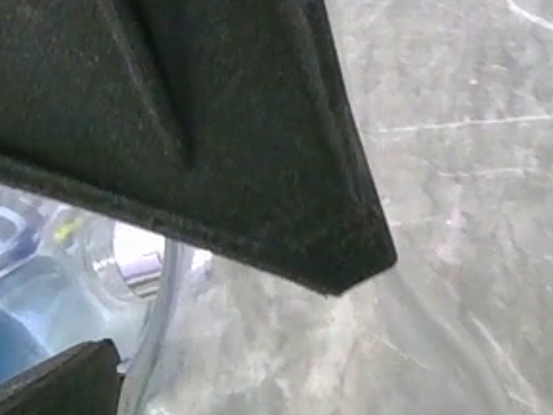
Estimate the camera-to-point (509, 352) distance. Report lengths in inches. Point (509, 352) lies at roughly 11.2 inches from the camera.
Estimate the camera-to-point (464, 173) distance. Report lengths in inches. Point (464, 173) lies at roughly 12.7 inches from the camera.
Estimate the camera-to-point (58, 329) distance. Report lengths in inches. Point (58, 329) lies at roughly 12.5 inches from the camera.
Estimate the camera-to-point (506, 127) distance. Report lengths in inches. Point (506, 127) lies at roughly 12.7 inches from the camera.
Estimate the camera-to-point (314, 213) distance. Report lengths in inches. Point (314, 213) lies at roughly 4.7 inches from the camera.
